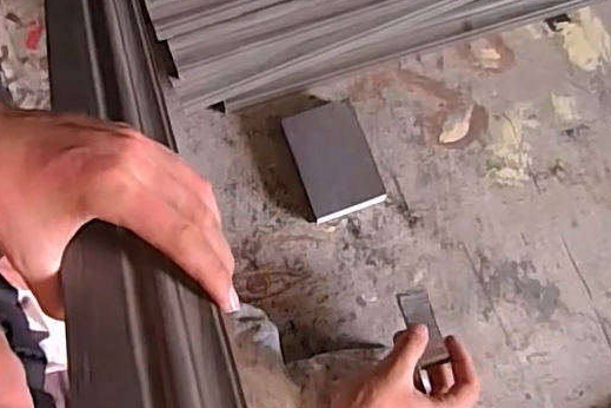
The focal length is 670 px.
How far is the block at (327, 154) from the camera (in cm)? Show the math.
Edge pixels: (312, 107), (352, 214)
True size ≈ 10.5 cm
Size in pixels = √((352 − 312)² + (214 − 107)²) = 114 px
Distance from the camera = focal length × true size / size in pixels = 670 × 10.5 / 114 = 61.7 cm
